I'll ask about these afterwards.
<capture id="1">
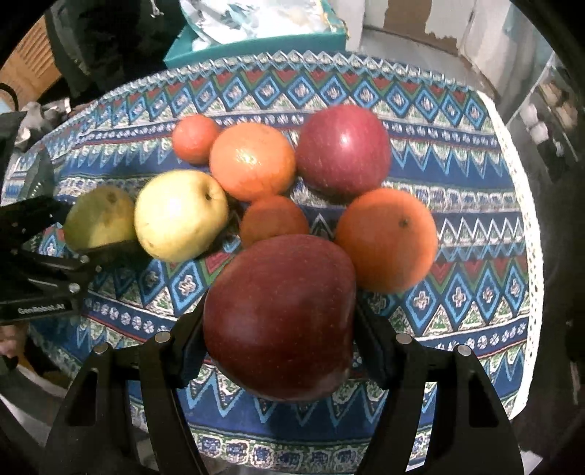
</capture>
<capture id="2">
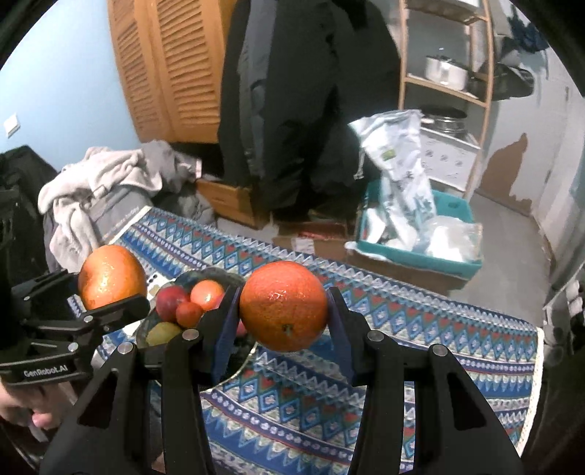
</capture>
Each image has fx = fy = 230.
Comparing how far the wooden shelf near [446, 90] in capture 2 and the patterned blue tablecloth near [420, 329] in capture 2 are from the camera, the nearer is the patterned blue tablecloth.
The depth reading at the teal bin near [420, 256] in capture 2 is 44.5 centimeters.
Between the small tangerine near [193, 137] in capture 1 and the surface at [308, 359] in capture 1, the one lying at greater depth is the small tangerine near [193, 137] in capture 1.
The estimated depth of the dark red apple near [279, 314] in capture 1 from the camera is 6.8 centimeters.
